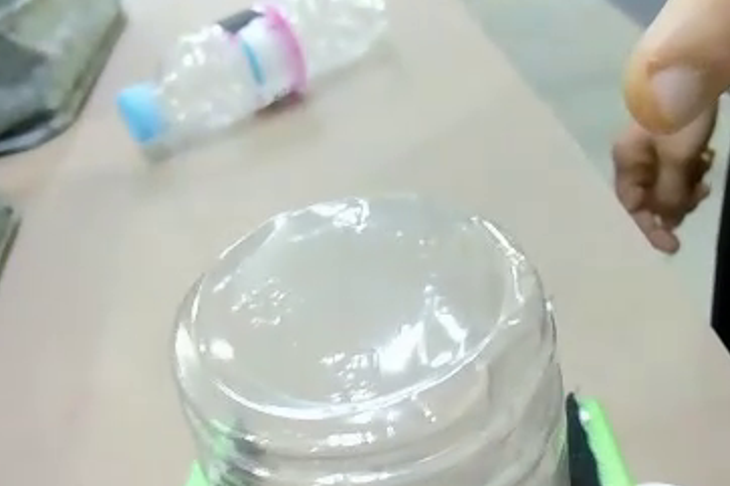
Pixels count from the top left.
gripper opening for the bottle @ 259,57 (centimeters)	5.4
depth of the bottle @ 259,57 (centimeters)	38.9
